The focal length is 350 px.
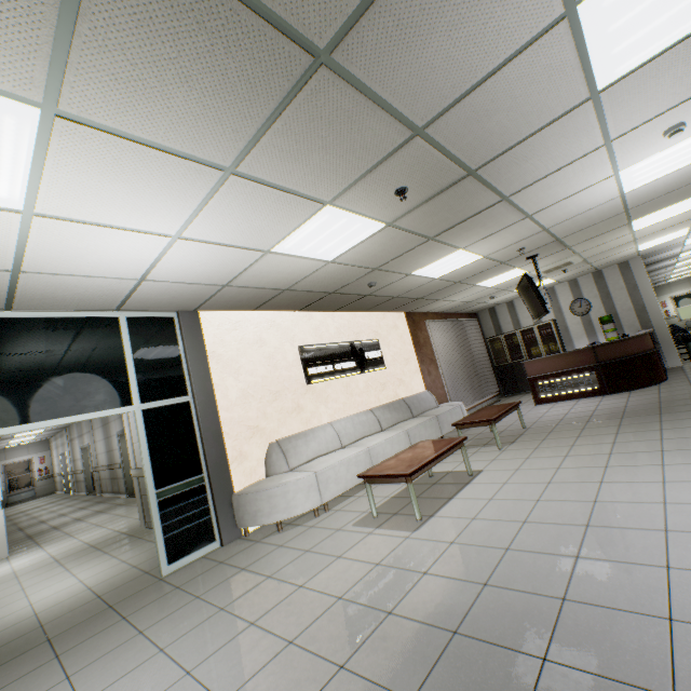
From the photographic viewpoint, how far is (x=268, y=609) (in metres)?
2.84

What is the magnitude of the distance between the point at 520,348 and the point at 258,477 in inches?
397

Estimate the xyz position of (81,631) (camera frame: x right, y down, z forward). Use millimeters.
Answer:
(-2501, 2706, 3273)

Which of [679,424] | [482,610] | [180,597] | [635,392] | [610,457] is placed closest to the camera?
[482,610]

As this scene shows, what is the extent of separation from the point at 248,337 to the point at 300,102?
4.15 m

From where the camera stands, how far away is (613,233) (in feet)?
22.5

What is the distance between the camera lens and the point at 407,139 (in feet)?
8.69

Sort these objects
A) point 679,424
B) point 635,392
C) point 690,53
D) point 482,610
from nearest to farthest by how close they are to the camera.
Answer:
point 482,610 < point 690,53 < point 679,424 < point 635,392

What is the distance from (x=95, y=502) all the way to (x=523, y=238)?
15217mm

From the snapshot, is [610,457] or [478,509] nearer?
[478,509]

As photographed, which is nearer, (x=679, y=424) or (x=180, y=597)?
(x=180, y=597)

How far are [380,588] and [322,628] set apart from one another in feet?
1.76

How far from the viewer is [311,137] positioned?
2.36m

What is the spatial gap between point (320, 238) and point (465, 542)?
336cm

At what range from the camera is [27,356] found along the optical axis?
3.77m

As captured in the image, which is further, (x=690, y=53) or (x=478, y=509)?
(x=478, y=509)

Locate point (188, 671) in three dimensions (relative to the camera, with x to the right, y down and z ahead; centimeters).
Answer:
(-107, 221, 235)

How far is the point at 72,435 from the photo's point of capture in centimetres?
1669

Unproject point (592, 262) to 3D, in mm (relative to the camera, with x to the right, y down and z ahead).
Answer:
(6627, -2219, 9281)

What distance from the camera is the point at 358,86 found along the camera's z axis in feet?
6.81

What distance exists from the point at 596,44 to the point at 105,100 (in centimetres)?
293

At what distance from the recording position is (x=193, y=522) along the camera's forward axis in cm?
449

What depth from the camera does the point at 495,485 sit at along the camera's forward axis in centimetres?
429
